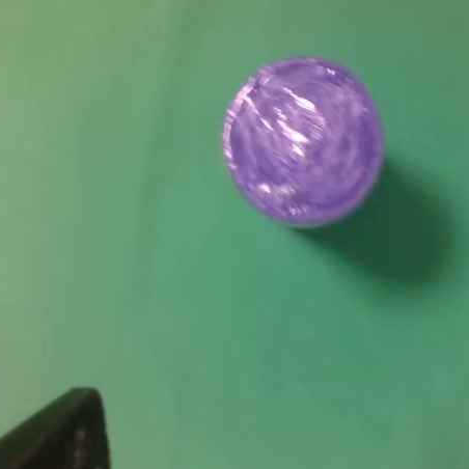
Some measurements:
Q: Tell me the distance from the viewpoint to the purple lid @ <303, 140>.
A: Roughly 24.4 cm.
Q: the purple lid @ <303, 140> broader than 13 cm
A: No.
